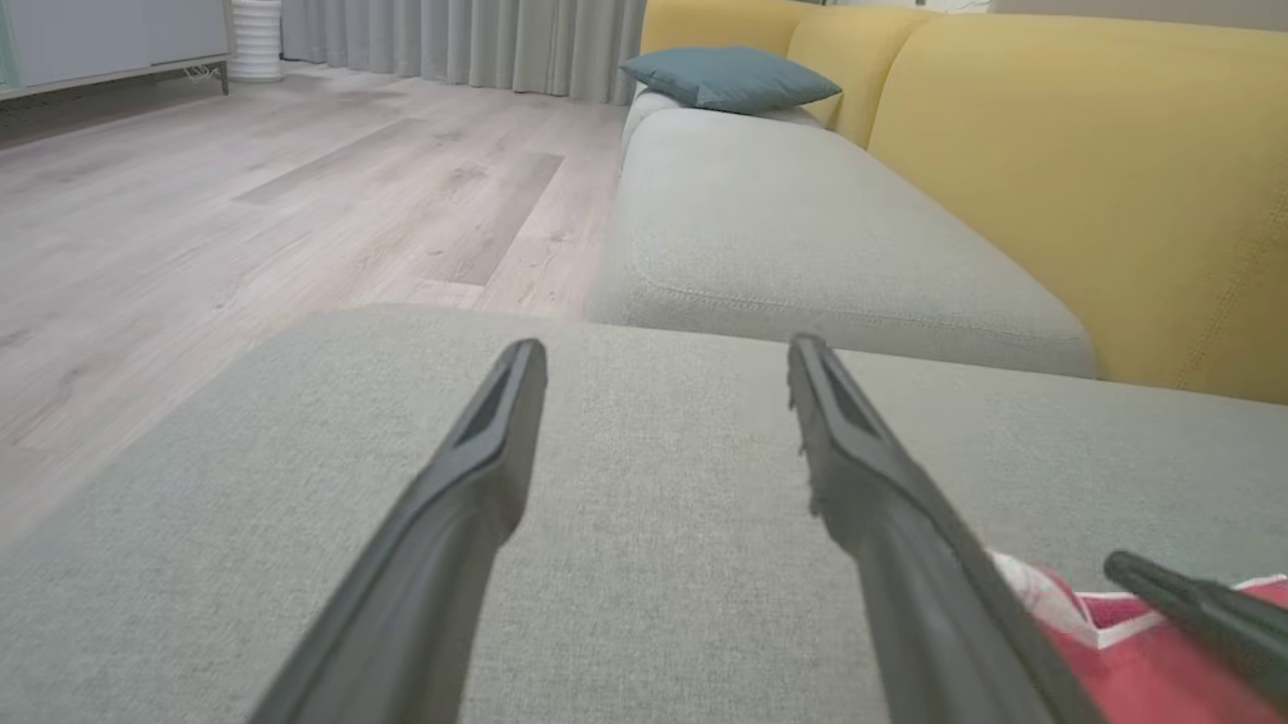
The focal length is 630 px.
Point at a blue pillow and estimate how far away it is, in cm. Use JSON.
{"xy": [745, 81], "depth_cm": 166.7}
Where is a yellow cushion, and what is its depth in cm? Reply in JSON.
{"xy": [1222, 174], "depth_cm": 60.7}
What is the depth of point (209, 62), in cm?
242.5
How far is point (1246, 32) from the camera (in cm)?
68.3
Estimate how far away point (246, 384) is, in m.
0.37
